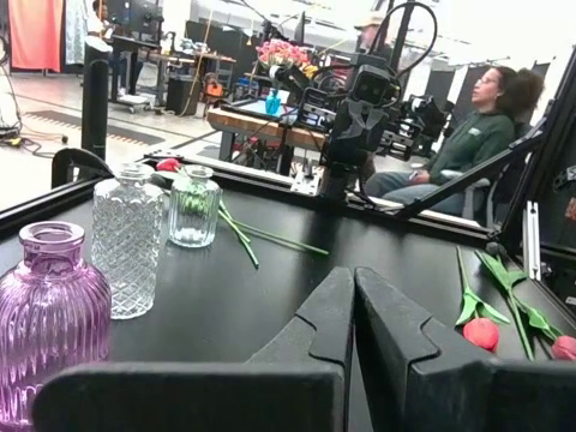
Determine the lateral and vertical displacement of the end effector required to align it with the purple vase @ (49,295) in the tool frame. Give it in centimetres. A rough figure will do. Answer: left: 16cm, down: 6cm
How much does the wrist need to advance for the fingertips to be even with the purple vase, in centimetres? A rough figure will do. Answer: 9cm
